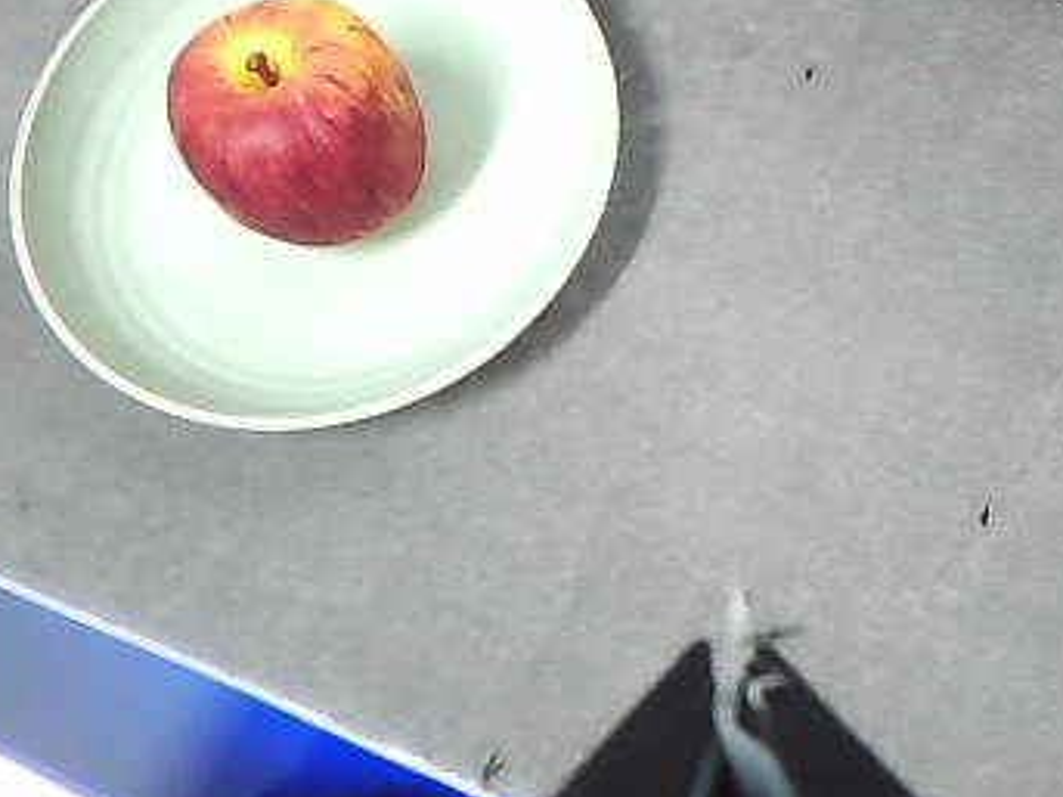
Q: What's the minimum gripper opening that fits around the apple? In cm, please.
A: Approx. 7.0 cm.
Q: At what distance from the camera does the plate appear? In cm, please.
A: Approx. 45.5 cm.
